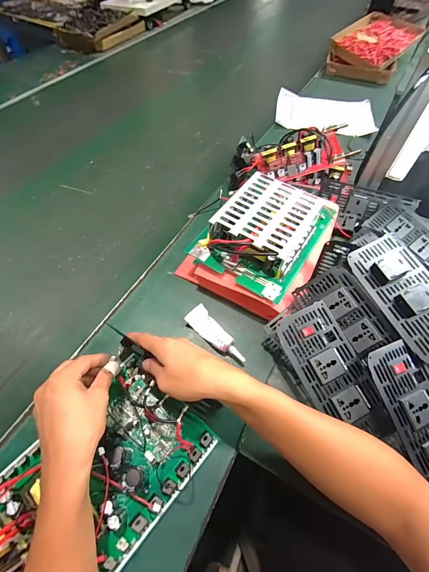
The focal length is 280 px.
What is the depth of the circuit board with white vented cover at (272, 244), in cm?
48.4
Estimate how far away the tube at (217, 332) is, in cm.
45.1
